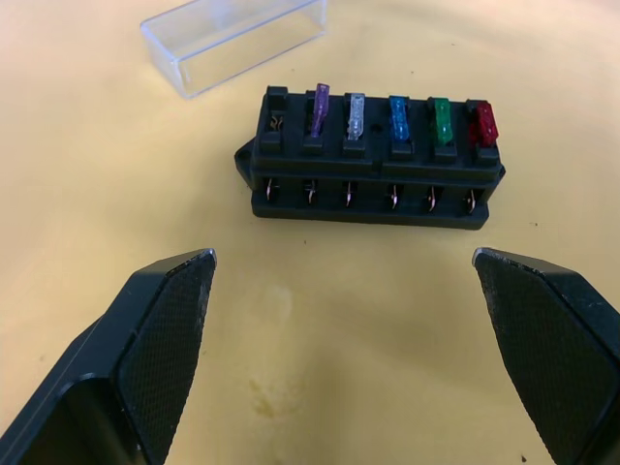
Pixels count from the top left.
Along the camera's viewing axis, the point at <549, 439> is seven centimetres out.
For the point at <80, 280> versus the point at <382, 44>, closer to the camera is the point at <80, 280>.
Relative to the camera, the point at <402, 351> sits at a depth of thirteen centimetres.
